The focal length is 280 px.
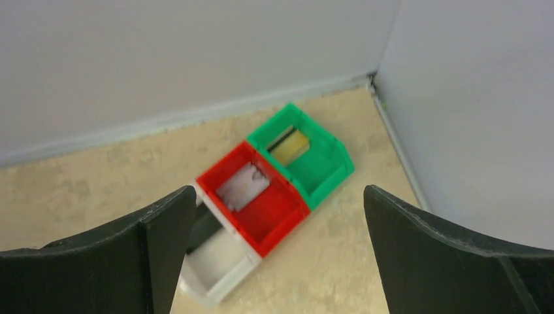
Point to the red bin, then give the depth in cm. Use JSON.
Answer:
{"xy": [281, 226], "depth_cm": 50.1}

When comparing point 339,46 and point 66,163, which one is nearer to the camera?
point 339,46

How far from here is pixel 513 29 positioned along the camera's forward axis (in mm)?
324

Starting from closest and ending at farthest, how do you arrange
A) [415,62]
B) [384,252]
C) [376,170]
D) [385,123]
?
[384,252]
[415,62]
[376,170]
[385,123]

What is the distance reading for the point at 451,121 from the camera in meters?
0.450

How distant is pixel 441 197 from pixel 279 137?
0.328m

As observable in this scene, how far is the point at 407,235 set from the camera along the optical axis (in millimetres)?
98

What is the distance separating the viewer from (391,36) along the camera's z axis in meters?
0.593

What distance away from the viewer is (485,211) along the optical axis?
0.405m

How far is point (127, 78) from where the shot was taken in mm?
545

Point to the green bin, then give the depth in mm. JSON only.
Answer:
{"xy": [330, 167], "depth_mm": 579}

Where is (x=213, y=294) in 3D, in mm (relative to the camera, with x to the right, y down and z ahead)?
(-116, 223, 477)

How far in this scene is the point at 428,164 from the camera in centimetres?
53.9

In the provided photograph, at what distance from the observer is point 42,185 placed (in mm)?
619

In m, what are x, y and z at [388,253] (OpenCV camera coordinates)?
(0.043, 0.038, 0.116)

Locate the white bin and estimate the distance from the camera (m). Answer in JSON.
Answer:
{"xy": [222, 271], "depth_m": 0.517}

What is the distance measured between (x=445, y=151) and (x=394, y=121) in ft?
0.564

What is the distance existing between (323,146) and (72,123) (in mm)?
553

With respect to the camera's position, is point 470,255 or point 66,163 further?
point 66,163

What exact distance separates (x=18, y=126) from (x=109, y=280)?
735mm
